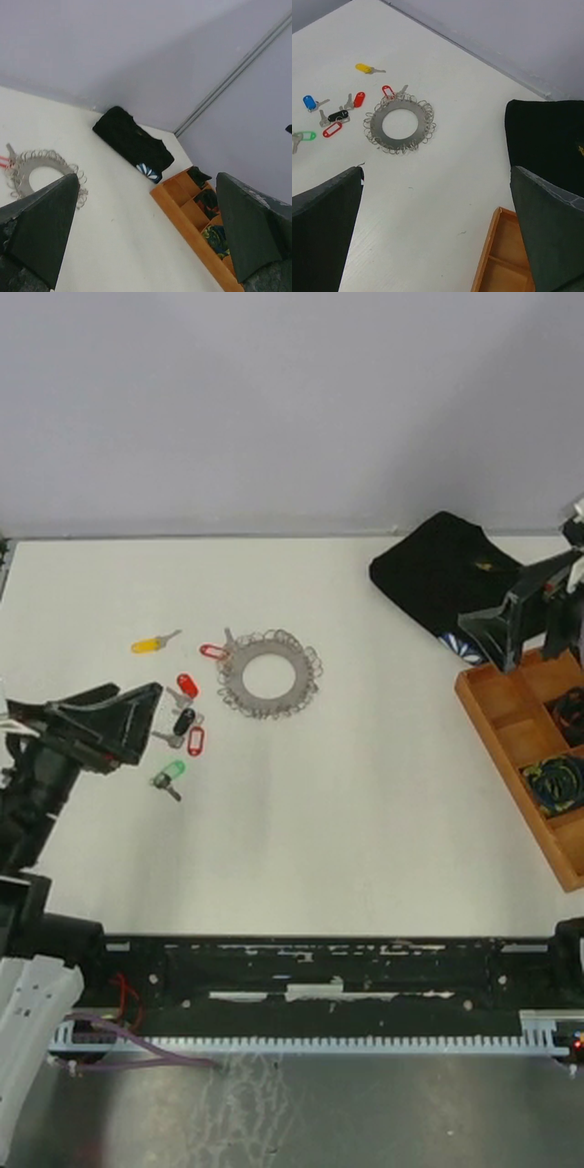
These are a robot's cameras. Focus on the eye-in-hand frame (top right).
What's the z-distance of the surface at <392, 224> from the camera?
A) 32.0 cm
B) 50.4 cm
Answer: B)
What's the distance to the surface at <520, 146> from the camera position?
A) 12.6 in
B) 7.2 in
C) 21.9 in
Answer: C)
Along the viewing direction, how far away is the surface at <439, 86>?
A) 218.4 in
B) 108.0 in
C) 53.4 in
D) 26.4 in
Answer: D)
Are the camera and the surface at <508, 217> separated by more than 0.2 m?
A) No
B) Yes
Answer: B)
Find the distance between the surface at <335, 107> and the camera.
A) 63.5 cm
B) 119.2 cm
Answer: A)
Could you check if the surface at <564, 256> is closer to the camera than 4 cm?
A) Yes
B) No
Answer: B)
